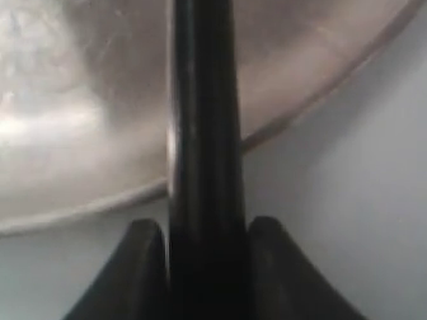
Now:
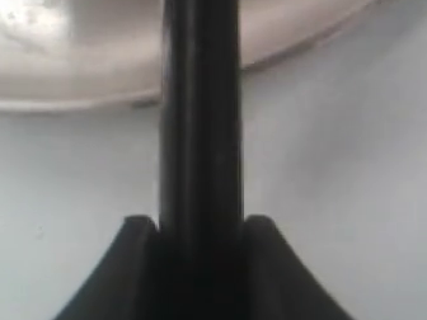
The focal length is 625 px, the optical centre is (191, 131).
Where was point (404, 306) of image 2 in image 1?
out of view
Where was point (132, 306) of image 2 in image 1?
on the gripper
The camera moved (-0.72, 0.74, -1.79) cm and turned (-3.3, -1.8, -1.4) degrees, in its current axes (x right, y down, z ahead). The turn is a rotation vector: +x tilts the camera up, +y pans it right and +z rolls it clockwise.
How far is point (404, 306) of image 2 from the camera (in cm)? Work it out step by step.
Same point in image 1: out of view, so can't triangulate
Estimated depth ≈ 15.4 cm
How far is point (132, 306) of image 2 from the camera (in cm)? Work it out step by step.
Same point in image 1: it moves with the camera, so can't triangulate
Estimated depth ≈ 8.9 cm
